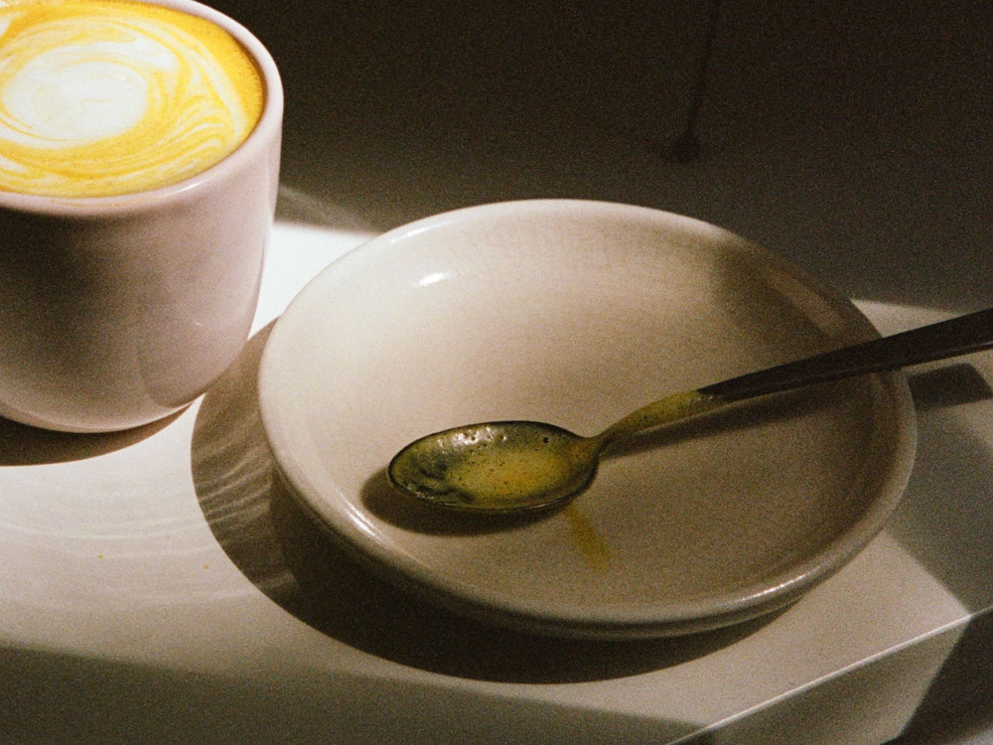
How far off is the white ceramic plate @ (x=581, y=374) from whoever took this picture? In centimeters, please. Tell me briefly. Seen from the camera, the white ceramic plate @ (x=581, y=374) lies at a depth of 51.9 cm.
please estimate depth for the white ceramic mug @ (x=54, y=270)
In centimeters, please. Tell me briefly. The distance between the lens and the white ceramic mug @ (x=54, y=270) is 45.6 cm.
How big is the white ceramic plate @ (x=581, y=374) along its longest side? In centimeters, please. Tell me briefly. The maximum extent of the white ceramic plate @ (x=581, y=374) is roughly 14.8 cm.
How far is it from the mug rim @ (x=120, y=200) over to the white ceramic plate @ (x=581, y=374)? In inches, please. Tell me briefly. The straight-line distance between the mug rim @ (x=120, y=200) and the white ceramic plate @ (x=581, y=374) is 5.1 in.
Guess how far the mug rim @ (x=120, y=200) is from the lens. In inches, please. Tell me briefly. The distance from the camera to the mug rim @ (x=120, y=200) is 17.8 in.
